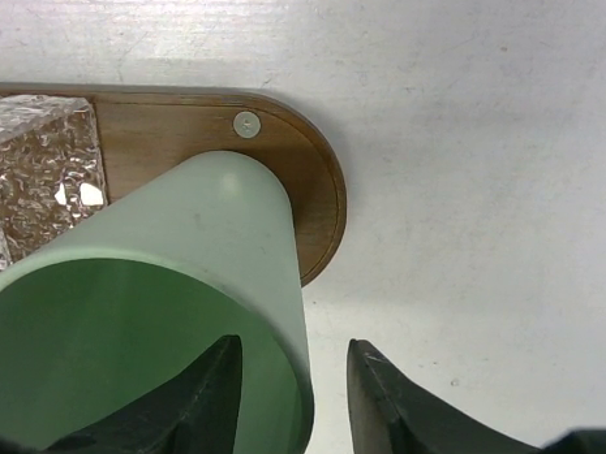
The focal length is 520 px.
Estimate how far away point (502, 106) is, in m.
0.233
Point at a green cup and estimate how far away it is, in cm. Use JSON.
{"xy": [84, 327], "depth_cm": 16.8}
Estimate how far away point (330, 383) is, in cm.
31.8
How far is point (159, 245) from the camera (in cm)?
11.0
